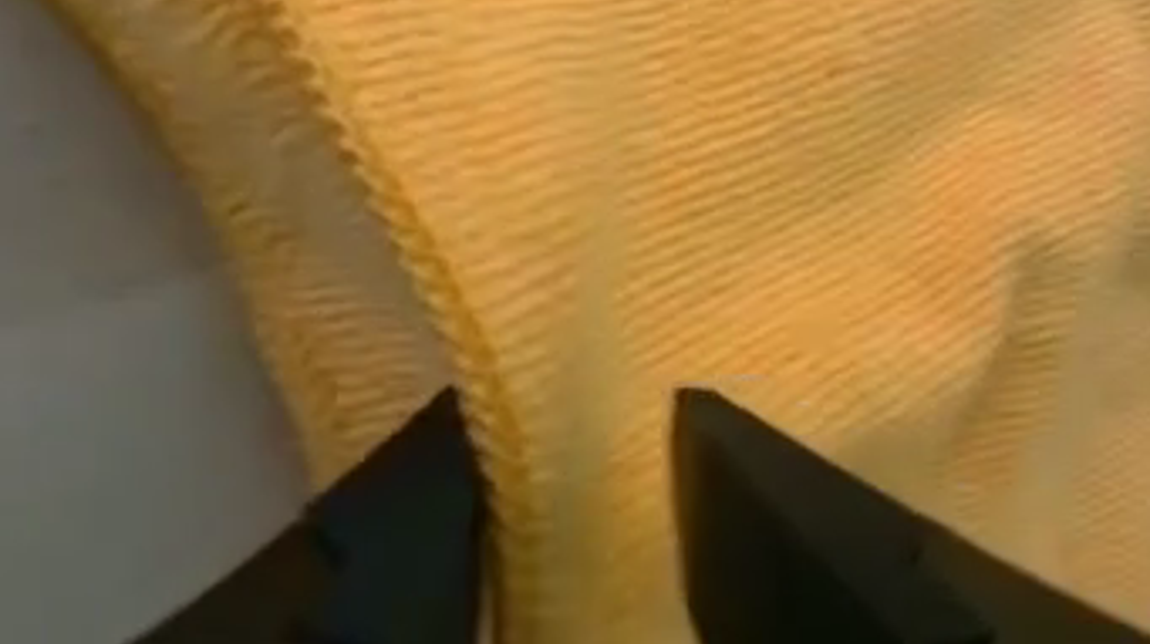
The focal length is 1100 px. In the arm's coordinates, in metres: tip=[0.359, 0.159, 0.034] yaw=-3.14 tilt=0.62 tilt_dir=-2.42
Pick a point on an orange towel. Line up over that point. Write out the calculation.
Orange towel: at (581, 386)
Spot straight below the gripper: (577, 431)
Offset right in the image: about 0.003 m
Offset up in the image: about 0.005 m
Image right, in the arm's axes = (cos(yaw), sin(yaw)) = (cos(-3.14), sin(-3.14)) = (-1.000, -0.002)
Image up, in the arm's axes = (-sin(yaw), cos(yaw)) = (0.002, -1.000)
Move = offset right * image right + offset up * image up = 0.003 * (-1.000, -0.002) + 0.005 * (0.002, -1.000) = (-0.003, -0.005) m
Goal = tip + move = (0.359, 0.159) + (-0.003, -0.005) = (0.356, 0.154) m
Length of the move = sqrt((-0.003)^2 + (-0.005)^2) = 0.006 m
Already lined up (within 0.02 m)? 0.006 < 0.02, so yes
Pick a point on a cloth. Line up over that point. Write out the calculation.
Cloth: at (571, 466)
Spot straight below the gripper: (577, 431)
Offset right in the image: about -0.001 m
Offset up in the image: about -0.003 m
Image right, in the arm's axes = (cos(yaw), sin(yaw)) = (cos(-3.14), sin(-3.14)) = (-1.000, -0.002)
Image up, in the arm's axes = (-sin(yaw), cos(yaw)) = (0.002, -1.000)
Move = offset right * image right + offset up * image up = -0.001 * (-1.000, -0.002) + (-0.003) * (0.002, -1.000) = (0.001, 0.003) m
Goal = tip + move = (0.359, 0.159) + (0.001, 0.003) = (0.360, 0.162) m
Length of the move = sqrt(0.001^2 + 0.003^2) = 0.003 m
Already lined up (within 0.02 m)? 0.003 < 0.02, so yes
